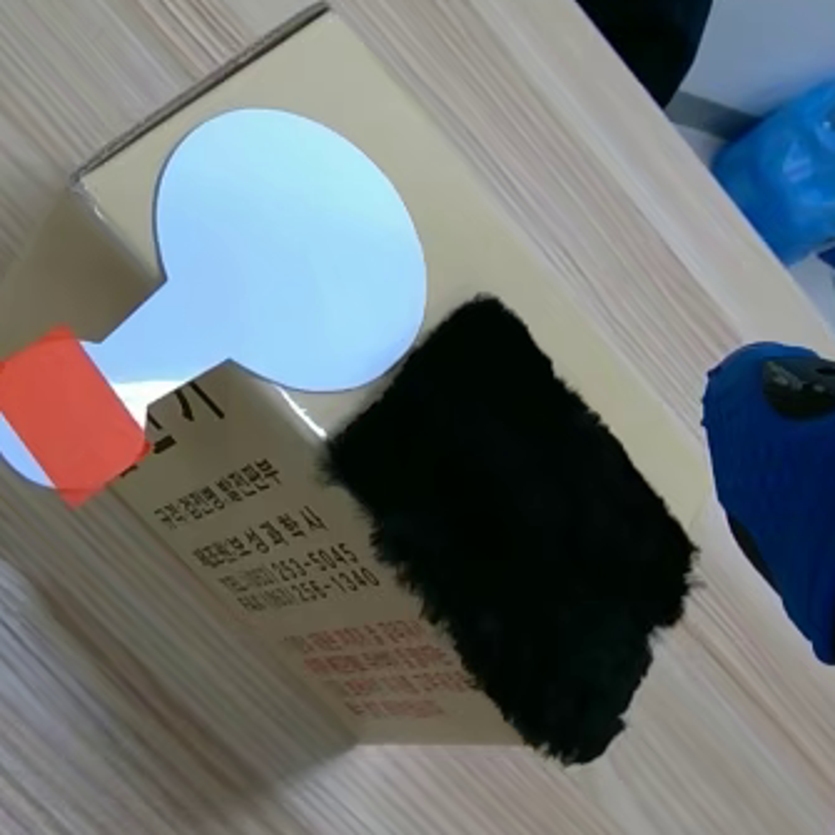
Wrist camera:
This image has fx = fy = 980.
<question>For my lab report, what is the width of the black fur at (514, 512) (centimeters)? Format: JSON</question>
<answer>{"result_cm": 9.2}</answer>
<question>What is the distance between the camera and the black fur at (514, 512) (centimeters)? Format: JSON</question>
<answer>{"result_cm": 22.2}</answer>
